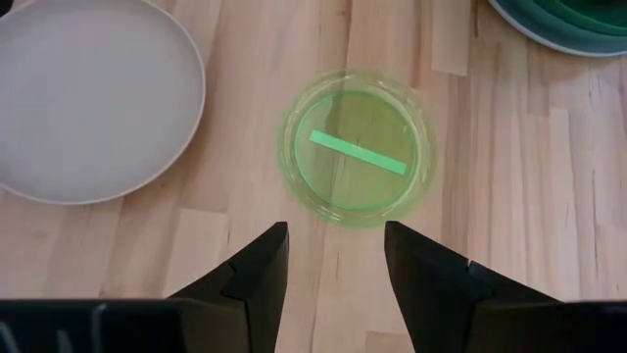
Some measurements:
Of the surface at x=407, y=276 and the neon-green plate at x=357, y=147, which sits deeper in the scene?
the neon-green plate at x=357, y=147

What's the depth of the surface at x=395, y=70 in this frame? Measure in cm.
33.1 cm

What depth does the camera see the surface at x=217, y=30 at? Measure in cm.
32.0 cm

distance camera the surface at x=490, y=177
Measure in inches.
12.5 in

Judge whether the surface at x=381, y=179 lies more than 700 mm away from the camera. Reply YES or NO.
NO

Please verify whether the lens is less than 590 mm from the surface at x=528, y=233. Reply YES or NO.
YES

